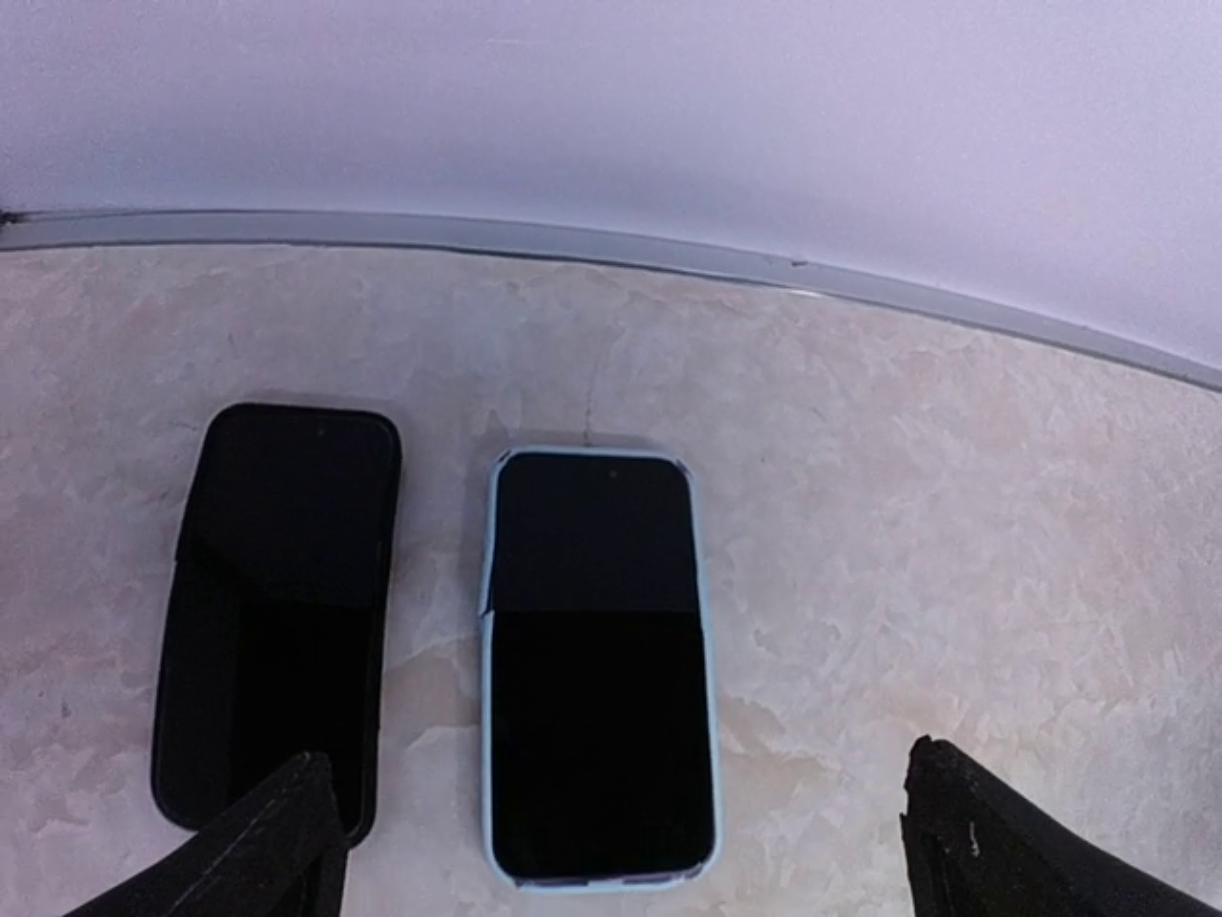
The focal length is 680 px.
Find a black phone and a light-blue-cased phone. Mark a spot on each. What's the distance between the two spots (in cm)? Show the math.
Black phone: pixel (277, 621), depth ≈ 19.4 cm
Light-blue-cased phone: pixel (598, 665), depth ≈ 21.0 cm
Gap in the image plane ≈ 10.4 cm
Depth gap = 21.0 − 19.4 = 1.6 cm
Total distance = √(gap in the image plane² + depth gap²) = √(10.4² + 1.6²) = 10.5 cm
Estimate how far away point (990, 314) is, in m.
0.364
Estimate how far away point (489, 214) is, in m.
0.318
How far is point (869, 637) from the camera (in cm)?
24.6
